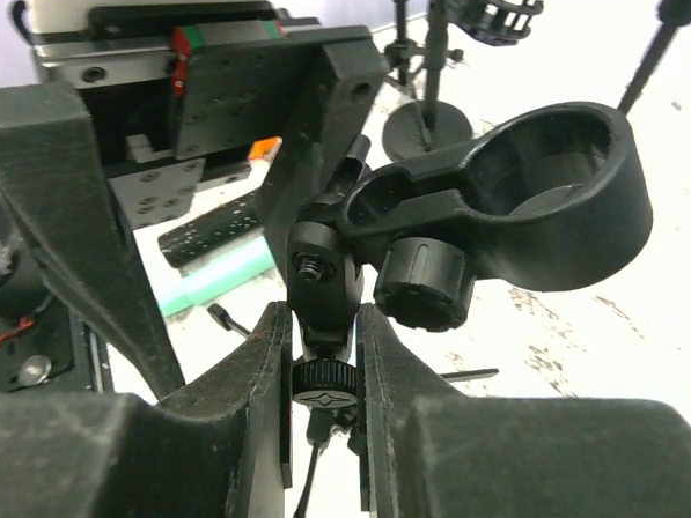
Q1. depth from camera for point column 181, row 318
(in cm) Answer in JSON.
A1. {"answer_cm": 46.4}

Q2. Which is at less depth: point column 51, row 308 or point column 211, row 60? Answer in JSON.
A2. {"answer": "point column 211, row 60"}

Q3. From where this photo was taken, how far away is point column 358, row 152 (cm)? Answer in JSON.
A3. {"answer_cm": 15.4}

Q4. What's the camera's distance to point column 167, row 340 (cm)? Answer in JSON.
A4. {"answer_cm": 15.0}

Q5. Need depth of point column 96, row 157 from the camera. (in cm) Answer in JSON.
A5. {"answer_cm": 10.7}

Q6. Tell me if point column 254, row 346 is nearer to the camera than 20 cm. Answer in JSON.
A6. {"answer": true}

